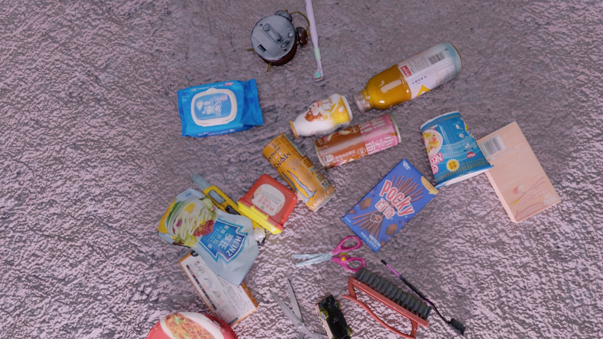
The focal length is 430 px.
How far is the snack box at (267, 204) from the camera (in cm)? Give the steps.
Edge pixels: (239, 199), (283, 229)
Physical size: about 9.5 cm
Apparent size = sqrt((283 - 239)^2 + (229 - 199)^2) = 53 px
Distance = focal length * physical size / apparent size = 430 * 9.5 / 53 = 77.1 cm
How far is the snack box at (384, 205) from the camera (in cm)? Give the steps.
Edge pixels: (358, 236), (422, 174)
Physical size: about 15.8 cm
Apparent size = sqrt((422 - 358)^2 + (236 - 174)^2) = 89 px
Distance = focal length * physical size / apparent size = 430 * 15.8 / 89 = 76.3 cm
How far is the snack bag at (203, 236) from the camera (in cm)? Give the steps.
Edge pixels: (168, 206), (254, 259)
Physical size: about 18.2 cm
Apparent size = sqrt((254 - 168)^2 + (259 - 206)^2) = 101 px
Distance = focal length * physical size / apparent size = 430 * 18.2 / 101 = 77.5 cm
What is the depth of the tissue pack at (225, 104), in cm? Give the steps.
Edge pixels: (178, 113), (258, 102)
Physical size: about 14.9 cm
Apparent size = sqrt((258 - 178)^2 + (113 - 102)^2) = 81 px
Distance = focal length * physical size / apparent size = 430 * 14.9 / 81 = 79.1 cm
